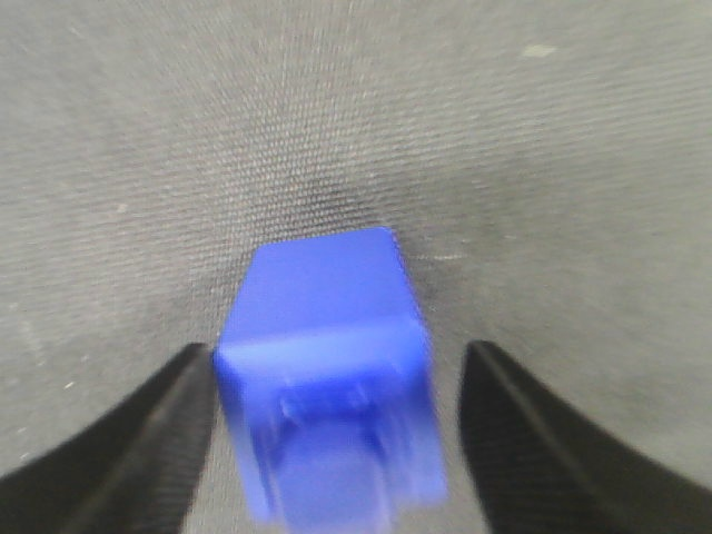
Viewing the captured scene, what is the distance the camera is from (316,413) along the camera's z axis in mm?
118

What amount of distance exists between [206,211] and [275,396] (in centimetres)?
7.8

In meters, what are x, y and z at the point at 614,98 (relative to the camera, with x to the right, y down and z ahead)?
(0.083, -0.044, 0.169)

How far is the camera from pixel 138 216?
17.6cm

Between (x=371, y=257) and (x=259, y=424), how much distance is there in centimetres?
5.7

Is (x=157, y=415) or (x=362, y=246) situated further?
(x=362, y=246)

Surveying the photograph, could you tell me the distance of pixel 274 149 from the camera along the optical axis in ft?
0.559

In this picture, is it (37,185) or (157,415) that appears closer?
(157,415)

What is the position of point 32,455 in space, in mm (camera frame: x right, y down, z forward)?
(-115, 79, 206)

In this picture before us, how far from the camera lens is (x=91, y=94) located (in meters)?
0.164

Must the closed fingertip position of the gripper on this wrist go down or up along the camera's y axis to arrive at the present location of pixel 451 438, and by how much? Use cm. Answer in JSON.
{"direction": "down", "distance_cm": 4.2}

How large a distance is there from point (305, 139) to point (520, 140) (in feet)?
0.219

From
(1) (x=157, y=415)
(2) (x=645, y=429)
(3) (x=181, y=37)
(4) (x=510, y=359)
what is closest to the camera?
(1) (x=157, y=415)

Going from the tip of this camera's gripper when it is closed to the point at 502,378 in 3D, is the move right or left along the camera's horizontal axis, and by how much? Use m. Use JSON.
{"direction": "right", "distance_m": 0.029}

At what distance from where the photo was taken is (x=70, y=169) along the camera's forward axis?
170 millimetres

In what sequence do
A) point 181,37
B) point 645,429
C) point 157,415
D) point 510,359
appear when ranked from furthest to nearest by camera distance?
1. point 645,429
2. point 181,37
3. point 510,359
4. point 157,415

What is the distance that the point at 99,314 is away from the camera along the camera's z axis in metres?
0.185

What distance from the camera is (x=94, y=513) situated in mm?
62

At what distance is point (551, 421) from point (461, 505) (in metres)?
0.149

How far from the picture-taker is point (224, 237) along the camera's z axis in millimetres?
178

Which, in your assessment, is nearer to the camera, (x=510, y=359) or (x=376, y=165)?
(x=510, y=359)

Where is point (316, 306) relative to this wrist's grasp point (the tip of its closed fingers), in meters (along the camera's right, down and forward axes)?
(-0.006, -0.015, 0.008)

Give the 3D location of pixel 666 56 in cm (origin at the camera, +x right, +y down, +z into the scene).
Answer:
(9.7, -5.6, 16.6)

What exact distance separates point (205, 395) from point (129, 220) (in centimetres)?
8.6

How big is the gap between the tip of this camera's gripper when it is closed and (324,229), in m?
0.068

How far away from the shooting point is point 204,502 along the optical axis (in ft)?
0.689

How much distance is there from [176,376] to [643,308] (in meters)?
0.163
